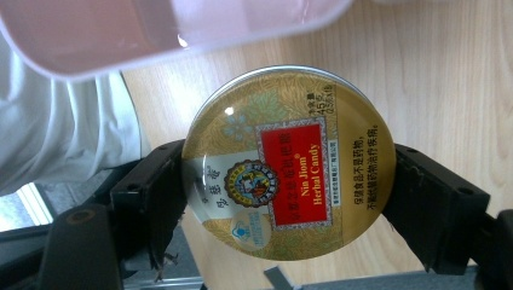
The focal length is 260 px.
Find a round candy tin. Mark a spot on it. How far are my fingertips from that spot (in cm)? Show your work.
Where the fingertips would meet: at (276, 165), depth ≈ 11.2 cm
Round candy tin: at (289, 151), depth ≈ 7.9 cm
Forward = object depth − fingertip depth = 7.9 − 11.2 = -3.3 cm
Right of the fingertips ≈ 0.1 cm
Down from the fingertips ≈ -0.6 cm
Straight-line distance = √(forward² + right² + down²) = √((-3.3)² + 0.1² + (-0.6)²) = 3.4 cm
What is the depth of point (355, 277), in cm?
33.0
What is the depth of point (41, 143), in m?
0.272
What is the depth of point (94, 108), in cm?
27.4
